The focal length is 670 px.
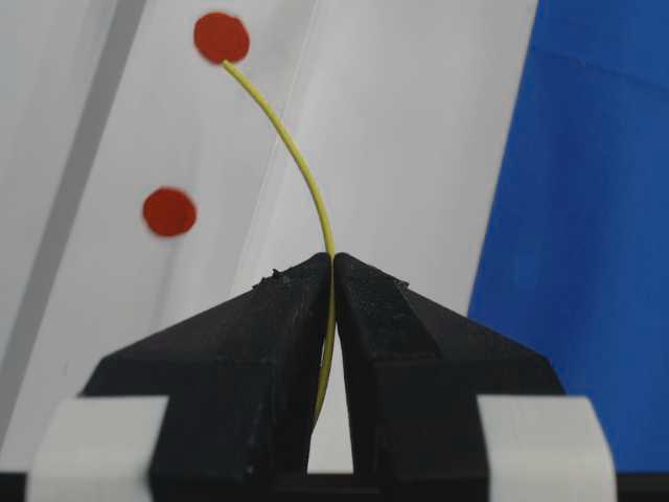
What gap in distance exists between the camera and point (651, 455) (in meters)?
0.256

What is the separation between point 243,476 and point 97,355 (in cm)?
15.9

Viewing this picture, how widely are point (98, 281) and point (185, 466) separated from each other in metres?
0.157

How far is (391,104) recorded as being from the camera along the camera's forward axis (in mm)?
251

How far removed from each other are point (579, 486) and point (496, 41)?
22.7 cm

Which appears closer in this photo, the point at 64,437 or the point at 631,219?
the point at 64,437

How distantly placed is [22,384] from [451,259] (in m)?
0.153

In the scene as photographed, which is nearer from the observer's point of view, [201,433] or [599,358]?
[201,433]

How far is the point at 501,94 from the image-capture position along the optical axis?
25.9cm

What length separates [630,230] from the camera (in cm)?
26.3

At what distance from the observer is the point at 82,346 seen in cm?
20.6

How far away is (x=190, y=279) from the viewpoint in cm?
21.2

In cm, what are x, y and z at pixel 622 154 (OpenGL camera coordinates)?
(12.0, 3.7, -26.6)

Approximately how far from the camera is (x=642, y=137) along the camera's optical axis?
26.8cm

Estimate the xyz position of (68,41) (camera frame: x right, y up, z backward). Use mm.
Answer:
(-89, 72, -233)

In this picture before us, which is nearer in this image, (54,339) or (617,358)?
(54,339)

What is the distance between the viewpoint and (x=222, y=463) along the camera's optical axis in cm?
6.3

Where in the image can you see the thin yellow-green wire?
(304,172)
